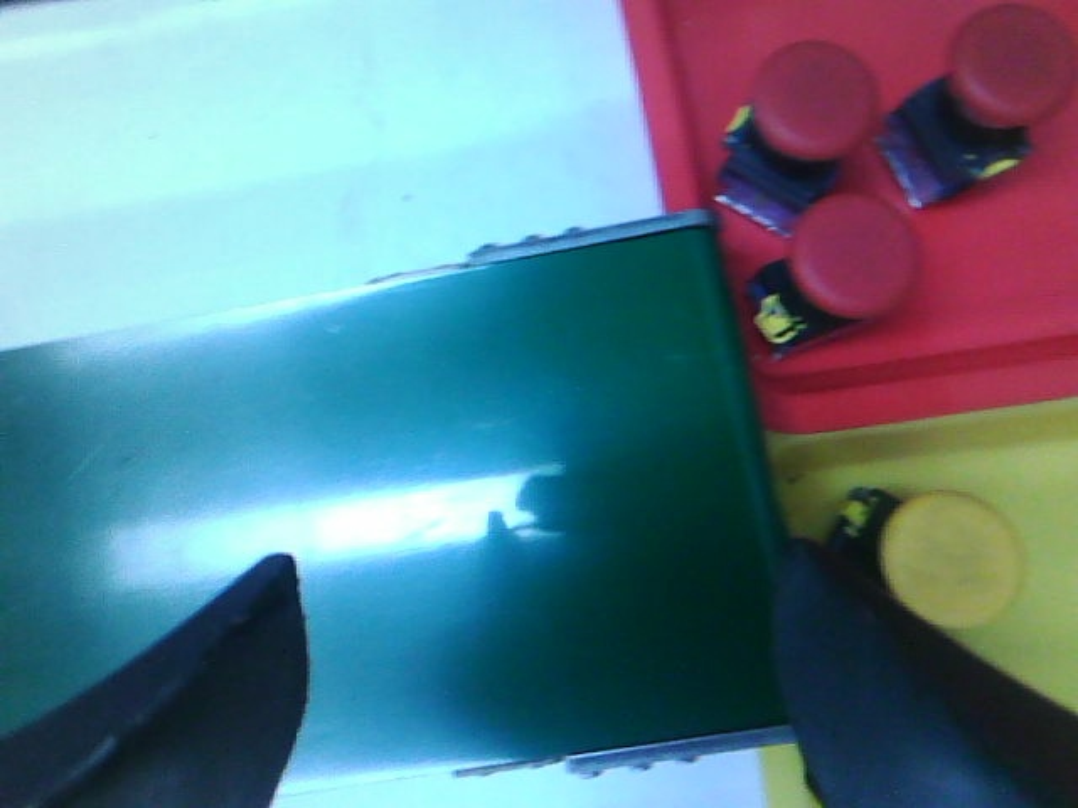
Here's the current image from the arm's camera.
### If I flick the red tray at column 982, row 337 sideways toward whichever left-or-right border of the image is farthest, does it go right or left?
left

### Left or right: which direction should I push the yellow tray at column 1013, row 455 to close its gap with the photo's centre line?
left

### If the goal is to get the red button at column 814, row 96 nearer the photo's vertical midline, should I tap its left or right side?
right

